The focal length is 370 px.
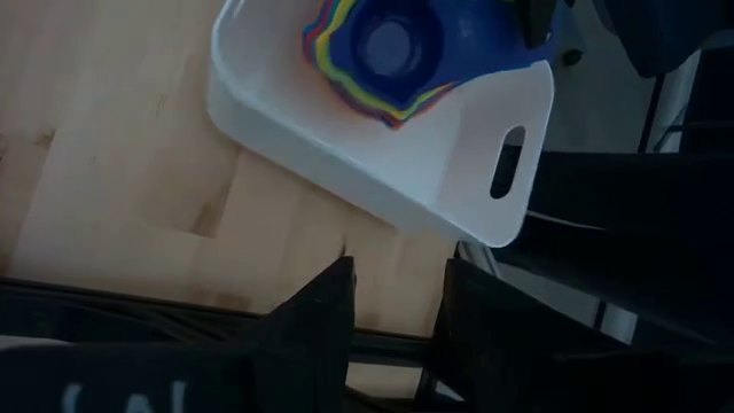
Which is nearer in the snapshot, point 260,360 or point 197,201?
point 260,360

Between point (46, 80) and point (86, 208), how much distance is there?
7.0 cm

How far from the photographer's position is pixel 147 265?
0.23 meters

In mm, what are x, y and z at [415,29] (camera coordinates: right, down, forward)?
(26, -101, 207)

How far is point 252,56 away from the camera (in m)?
0.24

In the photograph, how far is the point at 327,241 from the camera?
0.932 feet

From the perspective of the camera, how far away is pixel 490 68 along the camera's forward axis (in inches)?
8.07

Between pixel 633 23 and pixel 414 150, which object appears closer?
pixel 414 150

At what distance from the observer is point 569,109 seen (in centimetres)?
176.0

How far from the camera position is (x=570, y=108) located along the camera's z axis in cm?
176.4

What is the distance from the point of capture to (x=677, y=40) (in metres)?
1.04

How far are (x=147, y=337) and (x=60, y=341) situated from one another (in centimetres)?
4.3

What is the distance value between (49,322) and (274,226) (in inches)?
5.21

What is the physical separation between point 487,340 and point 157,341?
0.20m

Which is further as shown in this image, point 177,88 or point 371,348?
point 371,348

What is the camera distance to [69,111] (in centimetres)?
20.0

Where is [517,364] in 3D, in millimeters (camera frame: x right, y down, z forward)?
(26, 27, 66)

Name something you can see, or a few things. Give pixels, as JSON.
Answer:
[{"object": "basket", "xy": [345, 150]}, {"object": "dark blue cup", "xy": [390, 47]}]
